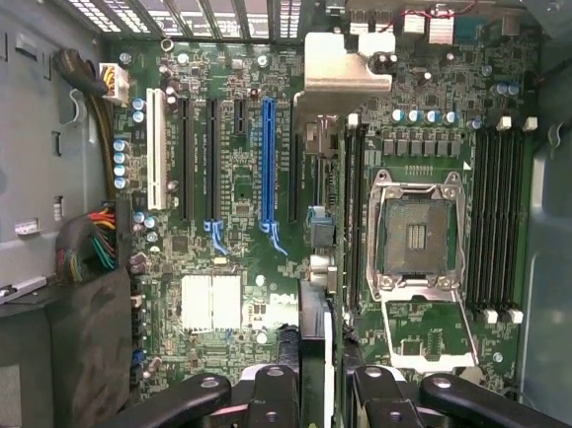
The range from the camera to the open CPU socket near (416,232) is 30 centimetres.
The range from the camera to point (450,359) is 26 centimetres.
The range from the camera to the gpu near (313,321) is 14 centimetres.
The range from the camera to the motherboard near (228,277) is 30 centimetres.
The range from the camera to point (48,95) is 23 centimetres.
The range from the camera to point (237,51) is 29 centimetres.
